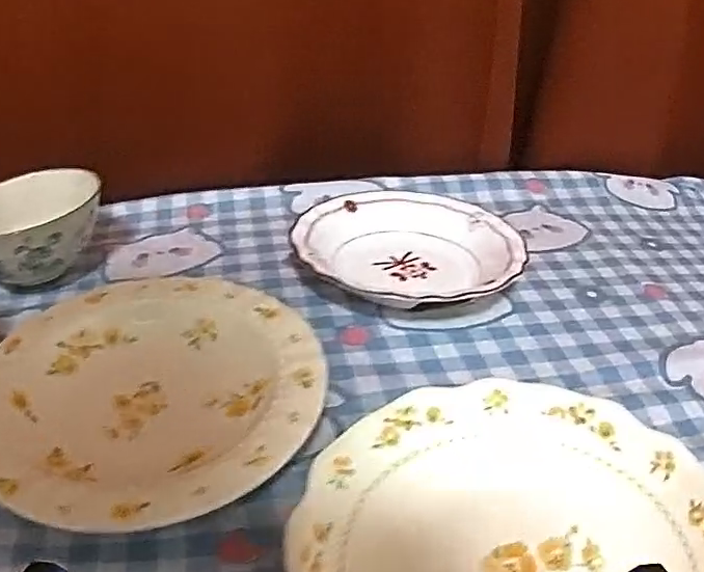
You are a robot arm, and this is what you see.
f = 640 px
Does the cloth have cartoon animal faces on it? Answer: Yes, it does.
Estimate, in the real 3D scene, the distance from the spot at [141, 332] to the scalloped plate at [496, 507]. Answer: 24.0 centimeters
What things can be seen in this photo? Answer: Two flowered plates, a shallow dish with a red design, a cup or small bowl, a checked tablecloth and a reddish-brown backdrop.
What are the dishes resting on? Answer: They are resting on a blue and white checked cloth.
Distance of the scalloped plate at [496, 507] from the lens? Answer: 29.1 centimeters
